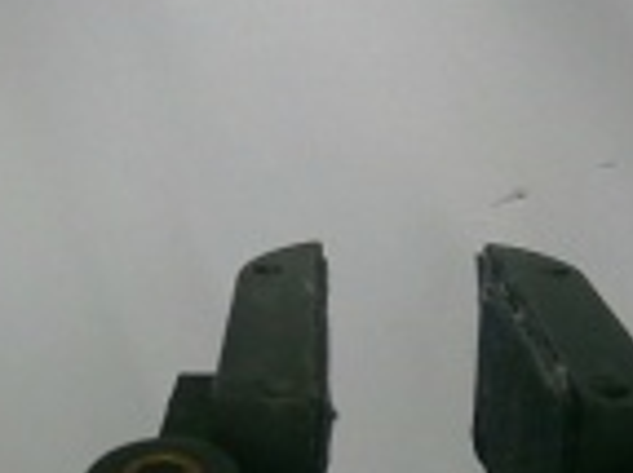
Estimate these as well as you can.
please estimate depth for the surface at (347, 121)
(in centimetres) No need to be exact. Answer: around 18cm
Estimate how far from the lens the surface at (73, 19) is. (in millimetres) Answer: around 189mm
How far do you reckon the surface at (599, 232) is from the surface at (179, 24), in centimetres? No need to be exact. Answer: around 9cm
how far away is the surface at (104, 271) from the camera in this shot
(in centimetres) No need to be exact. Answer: around 18cm
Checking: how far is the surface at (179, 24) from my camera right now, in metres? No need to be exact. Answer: around 0.19m
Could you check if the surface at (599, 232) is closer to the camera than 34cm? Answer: yes
